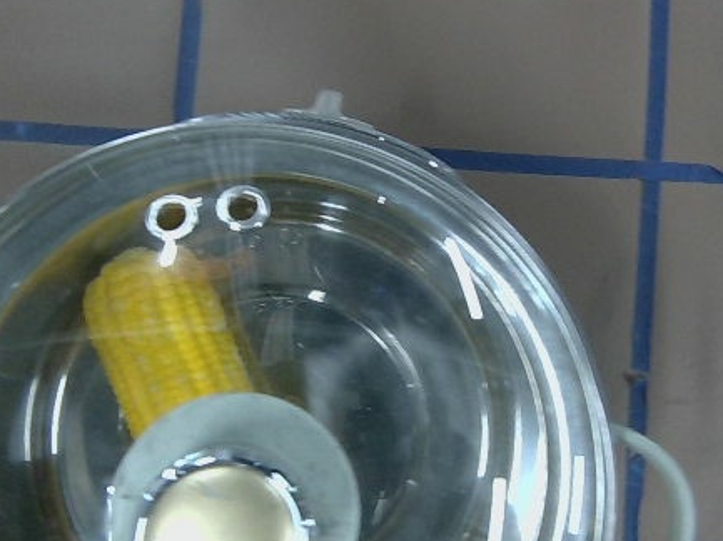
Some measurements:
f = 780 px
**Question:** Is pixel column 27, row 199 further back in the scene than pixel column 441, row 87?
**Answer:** no

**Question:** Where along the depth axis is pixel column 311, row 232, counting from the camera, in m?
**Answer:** 0.330 metres

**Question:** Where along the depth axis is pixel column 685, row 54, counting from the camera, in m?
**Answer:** 0.400 metres

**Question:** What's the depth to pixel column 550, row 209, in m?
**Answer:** 0.395 metres

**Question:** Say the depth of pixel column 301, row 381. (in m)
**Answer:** 0.356 metres

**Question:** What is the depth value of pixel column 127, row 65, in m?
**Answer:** 0.395 metres

